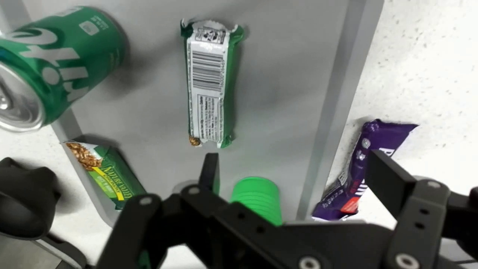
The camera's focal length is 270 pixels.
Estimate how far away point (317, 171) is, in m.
0.296
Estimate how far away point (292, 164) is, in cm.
30.9
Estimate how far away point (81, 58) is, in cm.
18.7
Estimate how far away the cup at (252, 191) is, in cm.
31.9
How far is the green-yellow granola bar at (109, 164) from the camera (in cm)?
33.4
